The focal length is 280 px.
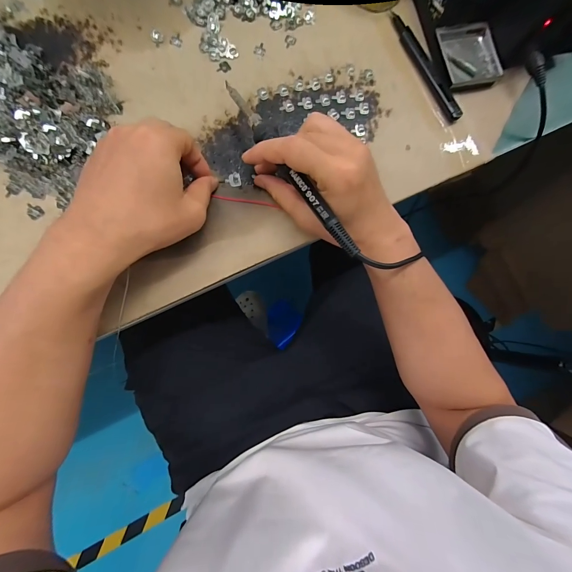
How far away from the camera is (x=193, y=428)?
383 millimetres

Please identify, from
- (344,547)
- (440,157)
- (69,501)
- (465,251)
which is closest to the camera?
(344,547)

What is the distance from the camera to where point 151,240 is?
208 millimetres

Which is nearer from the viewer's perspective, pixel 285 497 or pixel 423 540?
pixel 423 540

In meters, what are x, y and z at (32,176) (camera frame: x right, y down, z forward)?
(-0.232, -0.100, 0.259)

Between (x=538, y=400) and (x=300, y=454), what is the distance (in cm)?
106.2

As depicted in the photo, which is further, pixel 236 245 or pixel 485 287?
pixel 485 287

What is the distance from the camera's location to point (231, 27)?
303 mm

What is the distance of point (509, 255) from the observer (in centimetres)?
98.4

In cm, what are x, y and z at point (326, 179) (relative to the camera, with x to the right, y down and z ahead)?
(3.1, -8.3, 21.9)

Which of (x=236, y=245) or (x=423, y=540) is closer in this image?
(x=423, y=540)

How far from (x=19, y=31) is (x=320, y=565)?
1.796 feet

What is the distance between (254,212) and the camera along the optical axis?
0.937 feet

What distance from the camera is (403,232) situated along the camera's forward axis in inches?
10.33

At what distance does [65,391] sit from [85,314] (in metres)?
0.070

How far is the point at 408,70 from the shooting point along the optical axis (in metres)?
0.321

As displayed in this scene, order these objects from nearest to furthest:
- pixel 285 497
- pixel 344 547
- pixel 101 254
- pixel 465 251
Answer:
pixel 101 254, pixel 344 547, pixel 285 497, pixel 465 251

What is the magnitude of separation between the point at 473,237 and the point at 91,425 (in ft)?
4.773

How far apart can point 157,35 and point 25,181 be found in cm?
19.7

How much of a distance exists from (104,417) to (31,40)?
3.221 feet

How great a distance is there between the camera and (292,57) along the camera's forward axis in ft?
1.014

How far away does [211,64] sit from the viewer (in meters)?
0.297

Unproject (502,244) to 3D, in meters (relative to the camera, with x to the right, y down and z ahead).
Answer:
(0.759, -0.146, 0.990)
